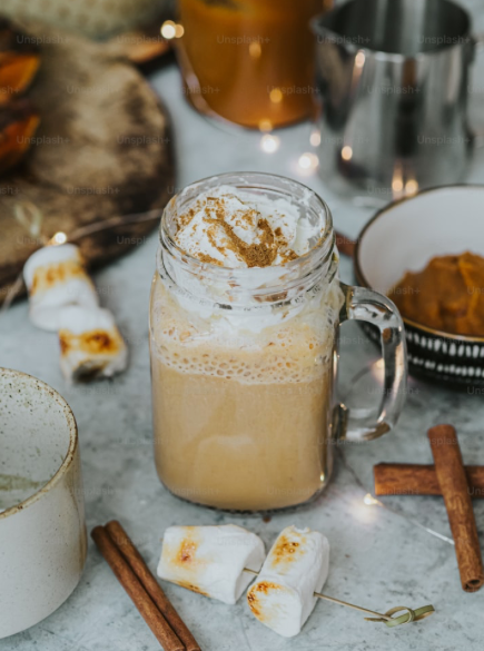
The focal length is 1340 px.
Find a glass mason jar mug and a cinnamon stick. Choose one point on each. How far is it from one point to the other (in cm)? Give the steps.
Glass mason jar mug: at (257, 363), depth ≈ 52.8 cm
Cinnamon stick: at (150, 584), depth ≈ 54.9 cm
Offset across the image ≈ 10.2 cm
Depth offset = 54.9 - 52.8 = 2.1 cm
Total distance = √(offset across the image² + depth offset²) = √(10.2² + 2.1²) = 10.4 cm
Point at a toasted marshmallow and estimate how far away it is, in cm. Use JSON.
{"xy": [290, 580], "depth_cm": 52.3}
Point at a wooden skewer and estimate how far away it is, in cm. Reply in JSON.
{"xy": [379, 617], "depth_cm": 54.1}
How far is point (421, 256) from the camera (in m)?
0.690
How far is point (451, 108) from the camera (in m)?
0.741
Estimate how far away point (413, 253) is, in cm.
68.7
